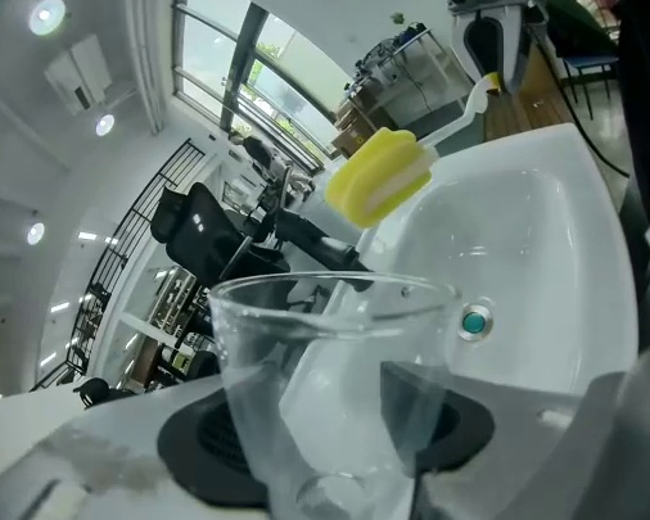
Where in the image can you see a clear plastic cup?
(326, 416)

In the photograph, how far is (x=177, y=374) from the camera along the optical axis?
43.35 inches

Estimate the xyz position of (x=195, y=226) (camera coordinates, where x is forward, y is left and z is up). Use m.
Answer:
(0.872, 0.654, 0.175)

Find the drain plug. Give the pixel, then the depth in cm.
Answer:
[473, 320], 25.0 cm

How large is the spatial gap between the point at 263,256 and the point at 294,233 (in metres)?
0.685

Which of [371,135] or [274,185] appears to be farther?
[274,185]

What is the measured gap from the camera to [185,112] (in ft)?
10.924

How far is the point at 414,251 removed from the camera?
306 millimetres

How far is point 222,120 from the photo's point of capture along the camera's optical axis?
3.601 m

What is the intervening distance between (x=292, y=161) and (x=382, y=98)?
2761mm

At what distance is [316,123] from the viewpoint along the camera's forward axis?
121.40 inches

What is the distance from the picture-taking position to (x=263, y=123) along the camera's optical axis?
348.3cm

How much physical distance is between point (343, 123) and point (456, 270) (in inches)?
93.55

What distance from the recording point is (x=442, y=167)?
0.335 meters

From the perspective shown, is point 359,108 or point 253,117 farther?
point 253,117

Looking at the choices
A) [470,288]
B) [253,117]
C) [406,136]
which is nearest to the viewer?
[406,136]

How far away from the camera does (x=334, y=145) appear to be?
222.4 cm

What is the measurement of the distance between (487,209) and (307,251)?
0.305 m

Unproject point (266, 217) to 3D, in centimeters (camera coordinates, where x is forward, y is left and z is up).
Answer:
(230.0, 71.6, 52.5)
